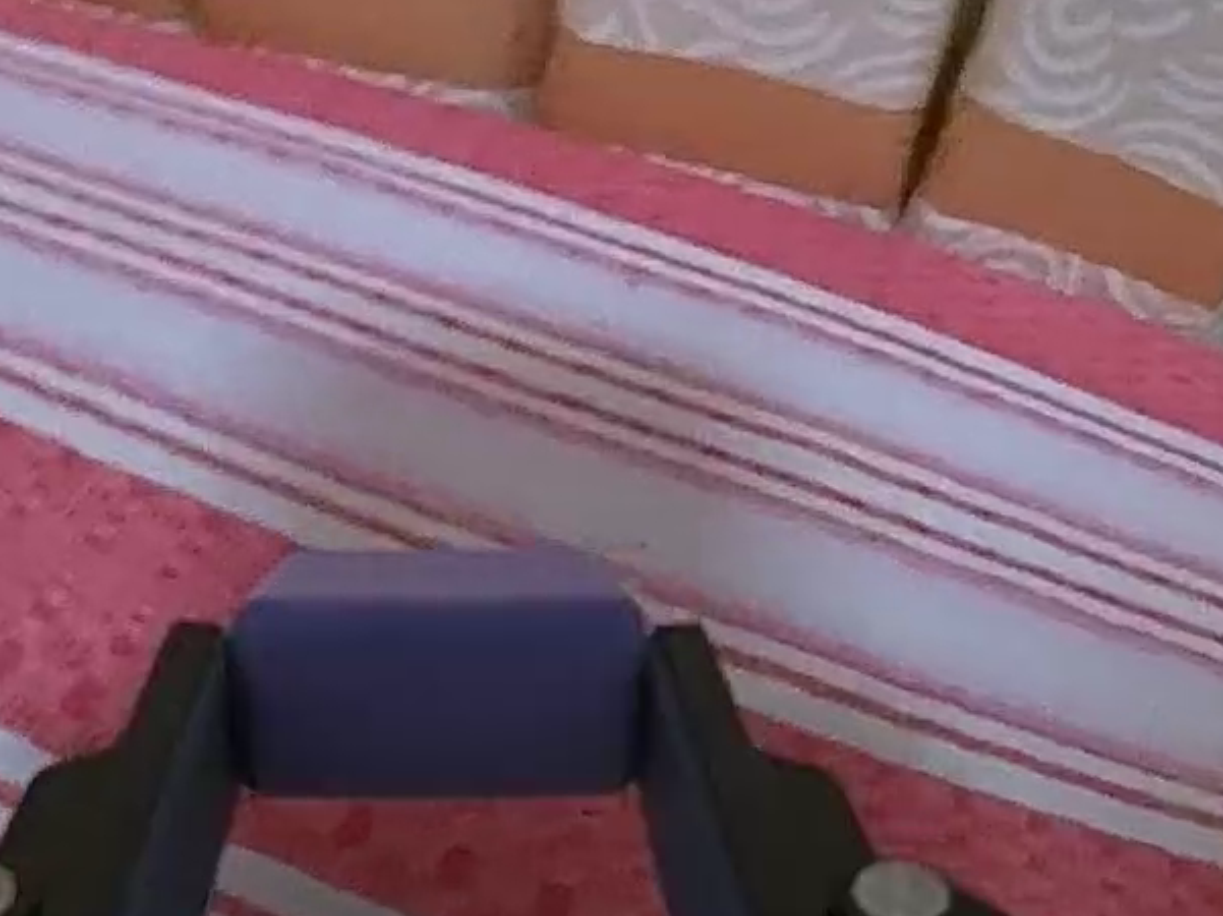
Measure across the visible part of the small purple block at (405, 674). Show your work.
Actual size ≈ 3.8 cm
Endpoints: (233, 679), (640, 668)
Size in the image = √((640 − 233)² + (679 − 668)²) = 407 px
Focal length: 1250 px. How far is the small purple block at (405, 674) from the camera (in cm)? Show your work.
Distance = focal length × actual size ÷ size in the image = 1250 × 3.8 ÷ 407 = 11.7 cm
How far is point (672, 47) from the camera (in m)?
0.280
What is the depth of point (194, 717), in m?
0.101
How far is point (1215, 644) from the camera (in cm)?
20.1
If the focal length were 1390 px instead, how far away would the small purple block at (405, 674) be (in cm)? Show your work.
Distance = focal length × actual size ÷ size in the image = 1390 × 3.8 ÷ 407 = 13.0 cm
